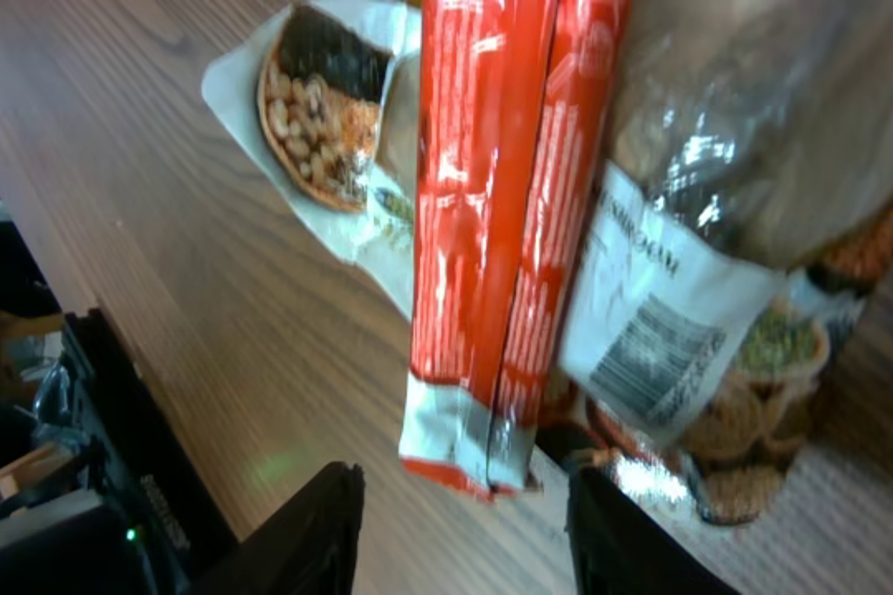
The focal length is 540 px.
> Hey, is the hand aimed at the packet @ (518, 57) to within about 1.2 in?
no
